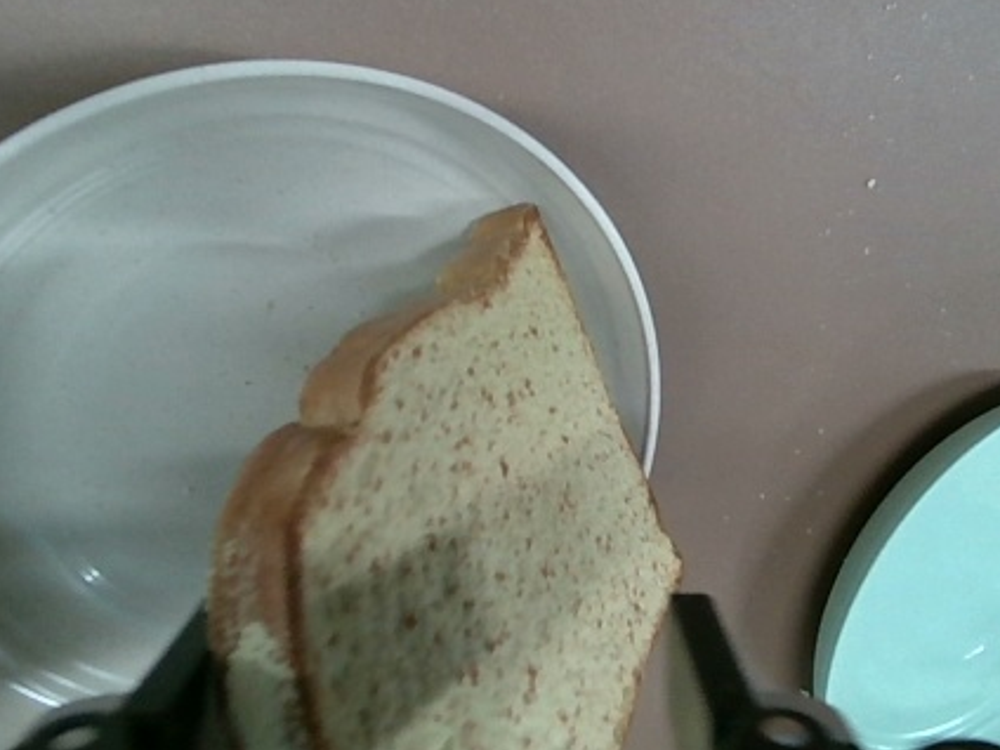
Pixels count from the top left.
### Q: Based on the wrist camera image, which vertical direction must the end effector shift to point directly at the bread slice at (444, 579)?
Up.

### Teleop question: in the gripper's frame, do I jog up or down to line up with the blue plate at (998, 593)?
Down.

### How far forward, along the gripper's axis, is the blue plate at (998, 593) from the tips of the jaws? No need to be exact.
23 cm.

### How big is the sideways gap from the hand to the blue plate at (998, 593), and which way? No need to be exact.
Right 22 cm.

